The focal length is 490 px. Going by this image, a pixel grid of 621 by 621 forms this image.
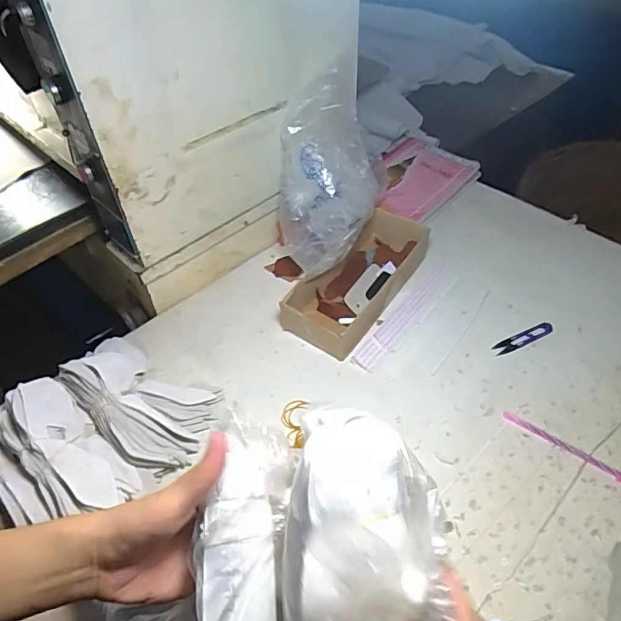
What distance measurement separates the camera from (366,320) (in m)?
0.726

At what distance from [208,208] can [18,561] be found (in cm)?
53.3

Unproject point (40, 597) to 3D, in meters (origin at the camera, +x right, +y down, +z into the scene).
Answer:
(-0.183, 0.195, 0.334)

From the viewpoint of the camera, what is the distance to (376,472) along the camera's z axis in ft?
0.963

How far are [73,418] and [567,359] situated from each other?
66.5cm

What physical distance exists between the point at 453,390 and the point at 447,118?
947 millimetres

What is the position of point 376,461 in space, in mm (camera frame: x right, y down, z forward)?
(40, 91, 296)

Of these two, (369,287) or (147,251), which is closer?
(147,251)

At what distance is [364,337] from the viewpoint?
2.424 ft

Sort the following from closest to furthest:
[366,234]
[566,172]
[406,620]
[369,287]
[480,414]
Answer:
[406,620] → [480,414] → [369,287] → [366,234] → [566,172]

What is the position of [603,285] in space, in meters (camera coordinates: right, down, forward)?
(0.489, -0.041, 0.819)

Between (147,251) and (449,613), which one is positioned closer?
(449,613)

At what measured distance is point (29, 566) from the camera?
13.15 inches

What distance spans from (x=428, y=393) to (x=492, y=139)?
3.097 ft

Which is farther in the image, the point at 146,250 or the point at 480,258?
the point at 480,258

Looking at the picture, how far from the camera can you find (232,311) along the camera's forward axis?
2.626 ft

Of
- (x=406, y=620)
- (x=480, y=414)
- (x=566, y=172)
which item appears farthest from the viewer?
(x=566, y=172)

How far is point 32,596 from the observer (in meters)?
0.332

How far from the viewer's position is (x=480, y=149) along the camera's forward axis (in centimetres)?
128.2

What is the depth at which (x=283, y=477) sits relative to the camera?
0.351m

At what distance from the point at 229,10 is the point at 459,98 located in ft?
3.249

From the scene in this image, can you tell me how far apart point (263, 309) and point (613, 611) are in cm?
57.5

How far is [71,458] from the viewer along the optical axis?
1.682 feet
